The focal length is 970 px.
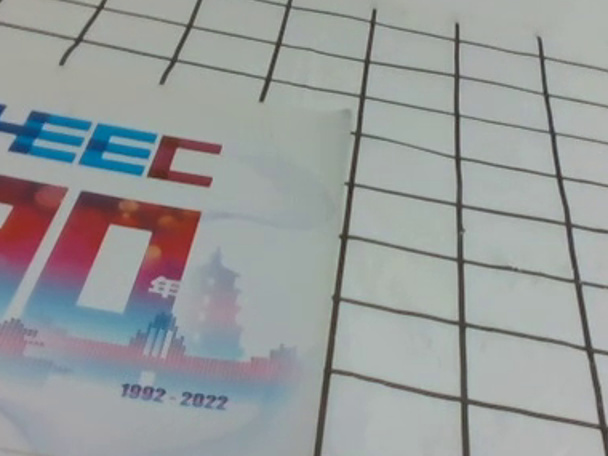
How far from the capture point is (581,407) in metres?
0.35

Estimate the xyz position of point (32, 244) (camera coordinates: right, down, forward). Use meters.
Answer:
(-0.099, 0.006, 0.355)

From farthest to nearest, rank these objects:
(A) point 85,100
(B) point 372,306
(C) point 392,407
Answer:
(A) point 85,100
(B) point 372,306
(C) point 392,407

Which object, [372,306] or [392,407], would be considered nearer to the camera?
[392,407]

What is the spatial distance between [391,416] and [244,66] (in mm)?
243

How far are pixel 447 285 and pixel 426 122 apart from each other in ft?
0.42

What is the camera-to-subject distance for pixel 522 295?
0.40 meters

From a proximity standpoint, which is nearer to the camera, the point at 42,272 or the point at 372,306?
the point at 42,272

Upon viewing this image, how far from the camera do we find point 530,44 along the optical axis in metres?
0.59

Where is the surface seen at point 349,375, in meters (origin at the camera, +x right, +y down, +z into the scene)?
(0.016, 0.053, 0.346)

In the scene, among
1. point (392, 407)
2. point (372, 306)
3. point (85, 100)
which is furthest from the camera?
point (85, 100)

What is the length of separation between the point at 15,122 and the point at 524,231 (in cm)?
22.7

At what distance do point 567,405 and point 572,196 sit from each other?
0.14 metres

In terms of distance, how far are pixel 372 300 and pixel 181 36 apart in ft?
0.72

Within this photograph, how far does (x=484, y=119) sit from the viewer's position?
0.51 m

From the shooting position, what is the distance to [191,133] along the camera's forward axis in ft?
1.42

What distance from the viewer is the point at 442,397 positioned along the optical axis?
1.137 feet

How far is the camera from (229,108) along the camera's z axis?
45.4 cm

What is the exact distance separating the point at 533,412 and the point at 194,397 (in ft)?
0.41

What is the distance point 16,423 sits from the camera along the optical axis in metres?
0.29

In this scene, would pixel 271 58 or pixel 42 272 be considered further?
pixel 271 58

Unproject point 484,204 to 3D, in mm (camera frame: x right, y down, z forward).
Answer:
(83, -11, 451)

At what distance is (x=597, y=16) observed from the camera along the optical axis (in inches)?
23.26
